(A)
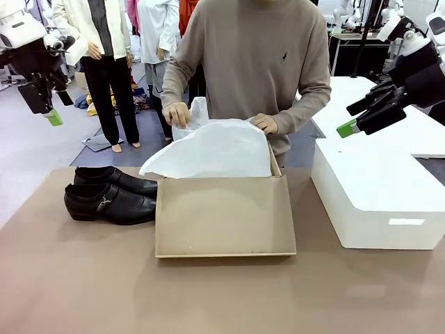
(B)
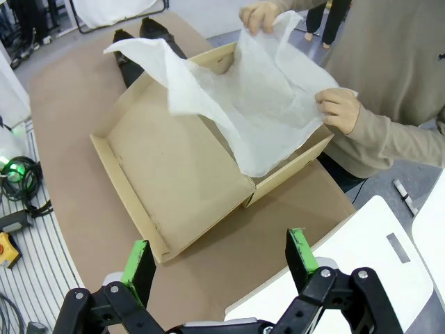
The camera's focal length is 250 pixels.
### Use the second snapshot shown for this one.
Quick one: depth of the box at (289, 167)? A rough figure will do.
0.46 meters

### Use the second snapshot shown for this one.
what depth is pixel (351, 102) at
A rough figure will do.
0.41 meters

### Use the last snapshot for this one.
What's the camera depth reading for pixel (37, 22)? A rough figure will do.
1.75 meters

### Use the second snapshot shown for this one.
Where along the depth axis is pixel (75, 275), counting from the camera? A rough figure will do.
0.54 meters

